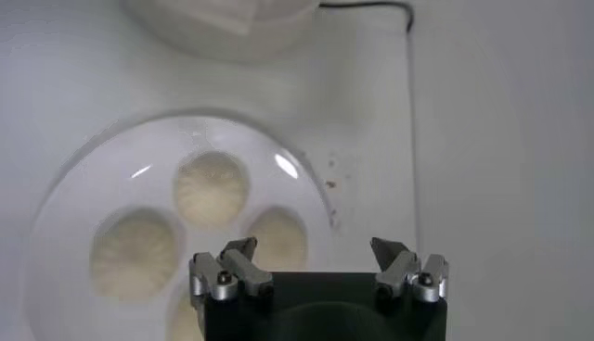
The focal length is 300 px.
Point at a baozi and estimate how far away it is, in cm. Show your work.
Location: (212, 186)
Endpoints: (174, 189), (248, 189)
Size in pixels = 248 - 174 = 74 px
Actual size ≈ 8.6 cm
Depth = focal length * actual size / size in pixels = 300 * 8.6 / 74 = 34.9 cm
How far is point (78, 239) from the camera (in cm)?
30.4
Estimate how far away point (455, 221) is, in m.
0.430
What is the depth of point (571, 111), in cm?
30.6
